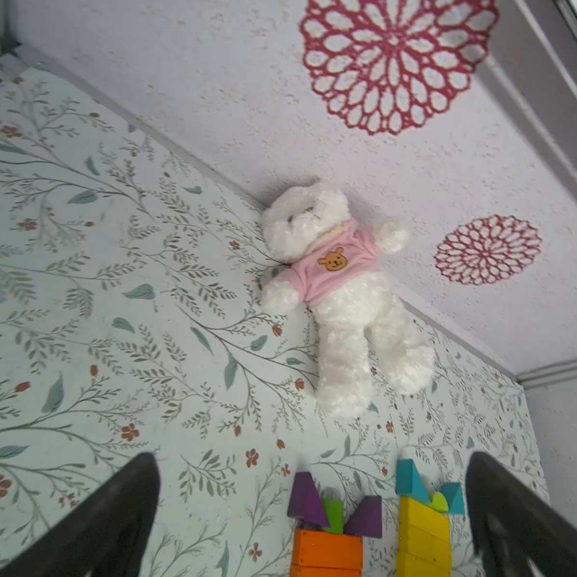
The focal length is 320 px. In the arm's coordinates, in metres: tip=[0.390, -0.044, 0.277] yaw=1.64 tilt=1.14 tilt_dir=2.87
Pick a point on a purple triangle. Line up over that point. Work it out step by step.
Purple triangle: pixel (366, 523)
Spot straight below the gripper: (133, 491)
Error right in the picture ≈ 0.253 m
Error up in the picture ≈ -0.028 m
Picture right, in the arm's axes = (cos(yaw), sin(yaw)) = (cos(1.64), sin(1.64)) = (-0.069, 0.998)
Picture up, in the arm's axes = (-sin(yaw), cos(yaw)) = (-0.998, -0.069)
Move = error right × picture right + error up × picture up = 0.253 × (-0.069, 0.998) + (-0.028) × (-0.998, -0.069) = (0.010, 0.254) m
Target = tip + move = (0.390, -0.044) + (0.010, 0.254) = (0.400, 0.210) m
Length of the move = √(0.010² + 0.254²) = 0.254 m
Lined up before moving (within 0.02 m)? 0.254 ≥ 0.02, so no
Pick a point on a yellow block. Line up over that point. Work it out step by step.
Yellow block: pixel (418, 515)
Spot straight below the gripper: (133, 491)
Error right in the picture ≈ 0.350 m
Error up in the picture ≈ -0.022 m
Picture right, in the arm's axes = (cos(yaw), sin(yaw)) = (cos(1.64), sin(1.64)) = (-0.069, 0.998)
Picture up, in the arm's axes = (-sin(yaw), cos(yaw)) = (-0.998, -0.069)
Move = error right × picture right + error up × picture up = 0.350 × (-0.069, 0.998) + (-0.022) × (-0.998, -0.069) = (-0.002, 0.351) m
Target = tip + move = (0.390, -0.044) + (-0.002, 0.351) = (0.388, 0.307) m
Length of the move = √((-0.002)² + 0.351²) = 0.351 m
Lined up before moving (within 0.02 m)? 0.351 ≥ 0.02, so no
